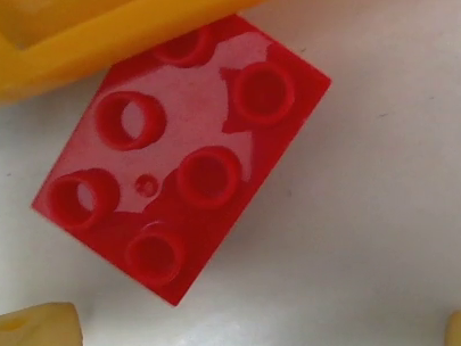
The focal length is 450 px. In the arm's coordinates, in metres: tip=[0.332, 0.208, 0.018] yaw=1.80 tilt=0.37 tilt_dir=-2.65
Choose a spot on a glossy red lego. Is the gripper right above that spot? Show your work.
Glossy red lego: at (182, 157)
Where the gripper would land: (266, 322)
Offset right in the picture: about -0.012 m
Offset up in the picture: about 0.037 m
Picture right, in the arm's axes = (cos(yaw), sin(yaw)) = (cos(1.80), sin(1.80)) = (-0.227, 0.974)
Picture up, in the arm's axes = (-sin(yaw), cos(yaw)) = (-0.974, -0.227)
Move = offset right * picture right + offset up * picture up = -0.012 * (-0.227, 0.974) + 0.037 * (-0.974, -0.227) = (-0.033, -0.020) m
Goal = tip + move = (0.332, 0.208) + (-0.033, -0.020) = (0.299, 0.188) m
Length of the move = sqrt((-0.033)^2 + (-0.020)^2) = 0.039 m
Lined up (within 0.02 m)? 0.039 >= 0.02, so no
